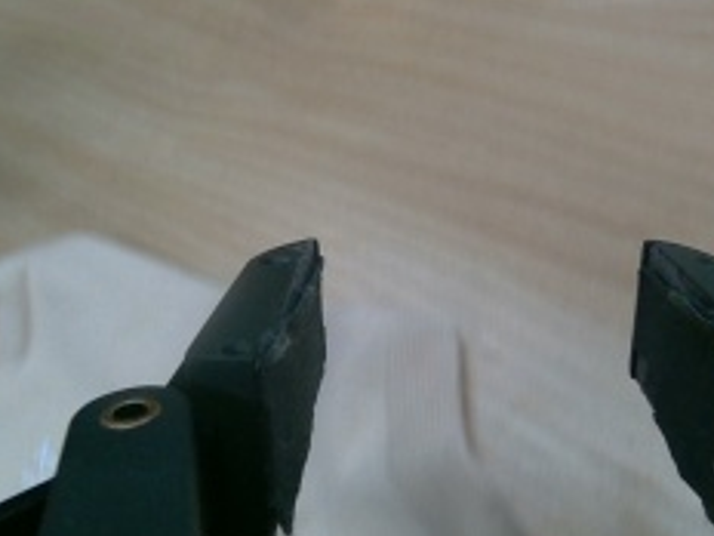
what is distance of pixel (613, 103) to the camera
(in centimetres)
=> 18.9 cm
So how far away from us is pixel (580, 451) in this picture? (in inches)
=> 5.5 in
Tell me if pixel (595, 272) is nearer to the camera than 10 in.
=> Yes
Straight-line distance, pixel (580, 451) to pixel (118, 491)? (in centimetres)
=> 10.7 cm
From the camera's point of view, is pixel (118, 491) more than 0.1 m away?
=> No
